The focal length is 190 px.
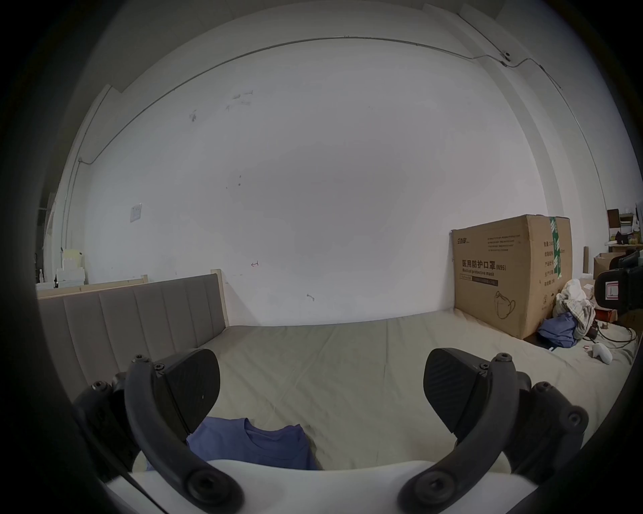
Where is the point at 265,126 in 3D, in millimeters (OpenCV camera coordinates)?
(-408, -953, 1128)

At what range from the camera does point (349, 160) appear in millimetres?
1086

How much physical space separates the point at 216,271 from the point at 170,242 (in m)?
0.539

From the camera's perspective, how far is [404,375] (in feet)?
1.595

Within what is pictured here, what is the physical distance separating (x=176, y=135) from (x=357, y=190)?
176.1 cm

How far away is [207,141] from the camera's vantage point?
1.167 m

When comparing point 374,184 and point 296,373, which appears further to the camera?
point 374,184

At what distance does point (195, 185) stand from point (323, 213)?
40.14 inches

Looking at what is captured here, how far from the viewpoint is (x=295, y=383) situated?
0.514 m

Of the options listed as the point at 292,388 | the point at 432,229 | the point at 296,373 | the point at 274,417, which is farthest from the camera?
the point at 432,229

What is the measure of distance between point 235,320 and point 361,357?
88.5cm

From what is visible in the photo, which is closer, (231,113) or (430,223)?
(430,223)

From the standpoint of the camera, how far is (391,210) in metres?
1.069

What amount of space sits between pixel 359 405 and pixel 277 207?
1.072 m

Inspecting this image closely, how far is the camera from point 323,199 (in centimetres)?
110.1

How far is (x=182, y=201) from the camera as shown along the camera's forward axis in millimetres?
1180

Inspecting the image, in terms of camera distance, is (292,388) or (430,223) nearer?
(292,388)

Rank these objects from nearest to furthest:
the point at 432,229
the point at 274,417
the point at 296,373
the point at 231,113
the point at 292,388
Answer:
the point at 274,417 → the point at 292,388 → the point at 296,373 → the point at 432,229 → the point at 231,113

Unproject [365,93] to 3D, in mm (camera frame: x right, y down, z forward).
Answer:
(333, -1251, 1067)

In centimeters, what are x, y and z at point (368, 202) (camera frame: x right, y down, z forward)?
(27.8, -32.9, 108.0)

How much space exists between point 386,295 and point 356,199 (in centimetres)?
59.9

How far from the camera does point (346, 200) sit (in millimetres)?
1091

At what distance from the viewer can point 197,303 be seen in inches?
33.83
